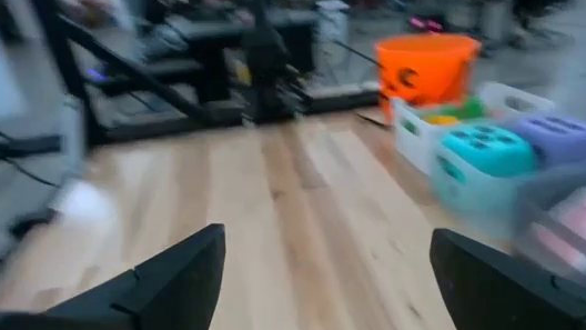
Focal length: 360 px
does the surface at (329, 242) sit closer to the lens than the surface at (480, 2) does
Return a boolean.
True

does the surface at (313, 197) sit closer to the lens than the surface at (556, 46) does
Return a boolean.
True

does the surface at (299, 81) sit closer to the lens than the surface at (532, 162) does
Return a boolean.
False

